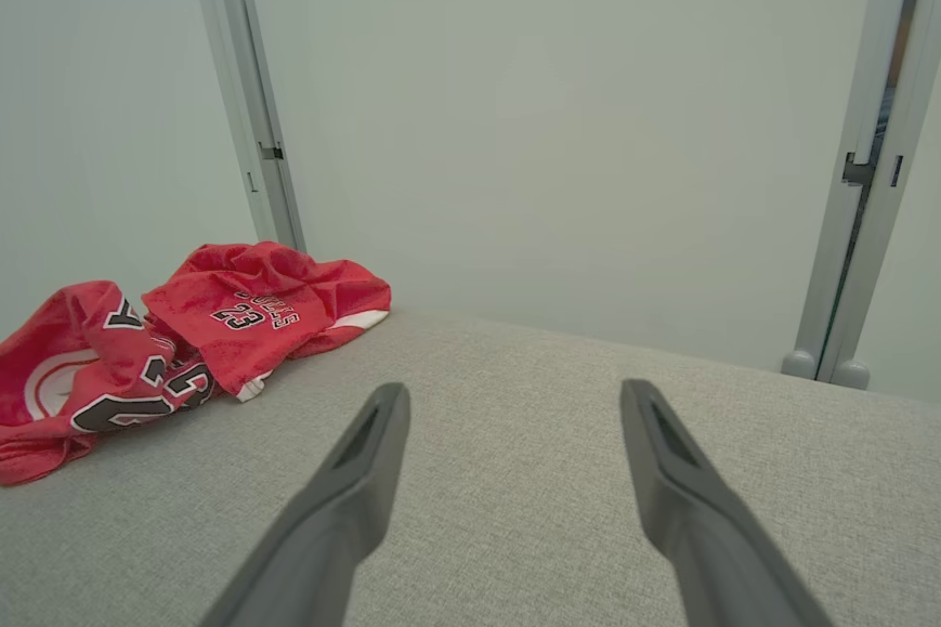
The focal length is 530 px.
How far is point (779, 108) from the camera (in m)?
0.640
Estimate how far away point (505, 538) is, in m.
0.282
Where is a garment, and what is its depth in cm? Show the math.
Pixel: (93, 370)
Endpoints: (24, 324), (84, 455)
Size in the image = √((84 - 24)² + (455 - 324)²) = 144 px
Physical size ≈ 10.5 cm
Depth = focal length × physical size / size in the image = 530 × 10.5 / 144 = 38.6 cm
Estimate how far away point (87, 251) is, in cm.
76.0
